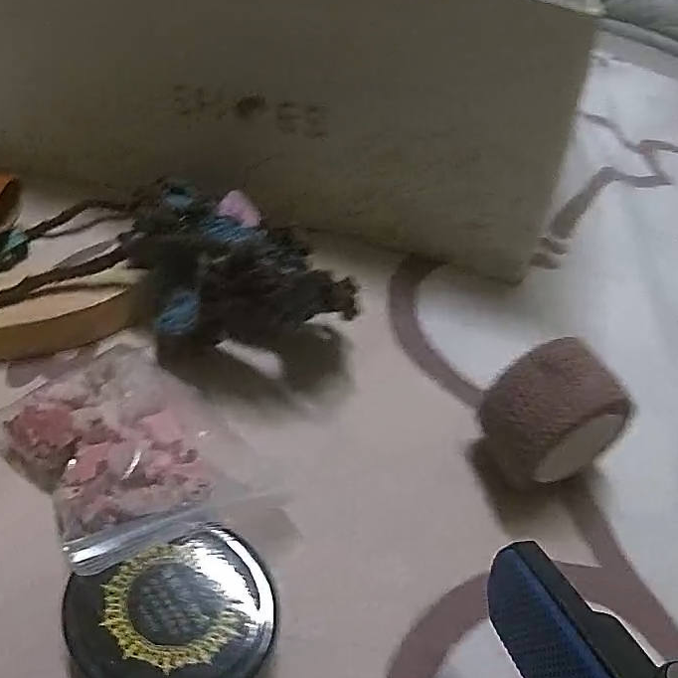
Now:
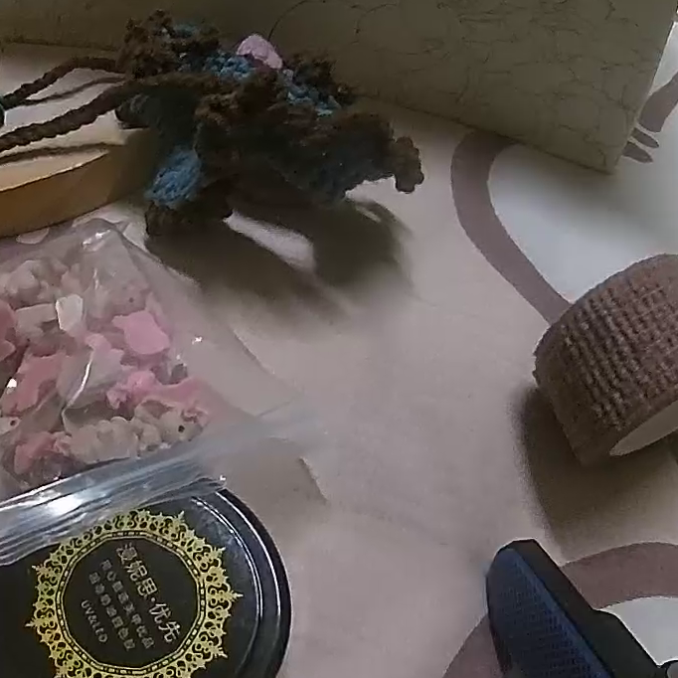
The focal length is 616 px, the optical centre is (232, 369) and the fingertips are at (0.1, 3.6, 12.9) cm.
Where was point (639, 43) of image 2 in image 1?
[538, 179]
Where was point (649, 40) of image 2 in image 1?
[546, 176]
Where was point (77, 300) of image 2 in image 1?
[114, 404]
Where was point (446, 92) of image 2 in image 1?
[385, 228]
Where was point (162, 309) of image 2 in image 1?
[176, 411]
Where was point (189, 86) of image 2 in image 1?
[188, 246]
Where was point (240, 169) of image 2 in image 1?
[228, 309]
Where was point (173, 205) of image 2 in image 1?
[178, 333]
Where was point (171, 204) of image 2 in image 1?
[177, 333]
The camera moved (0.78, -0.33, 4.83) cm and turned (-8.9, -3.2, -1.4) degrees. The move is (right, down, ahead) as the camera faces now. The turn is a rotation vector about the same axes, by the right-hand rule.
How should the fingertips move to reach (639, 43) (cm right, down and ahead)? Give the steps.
Same point in image 1: (538, 179)
Lens distortion: too large to triangulate
Depth by eye: about 12.4 cm
Right of the camera: about 11.2 cm
Down from the camera: about -9.0 cm
Offset = (right, down, depth) - fingertips = (11.2, -9.0, 12.4) - (0.1, 3.6, 12.9) = (11.1, -12.6, -0.5) cm
Is that point where the fingertips would close? no
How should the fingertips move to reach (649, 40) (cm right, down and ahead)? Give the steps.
Same point in image 1: (546, 176)
Lens distortion: too large to triangulate
Depth by eye: about 12.2 cm
Right of the camera: about 11.5 cm
Down from the camera: about -9.1 cm
Offset = (right, down, depth) - fingertips = (11.5, -9.1, 12.2) - (0.1, 3.6, 12.9) = (11.4, -12.7, -0.7) cm
Is that point where the fingertips would close? no
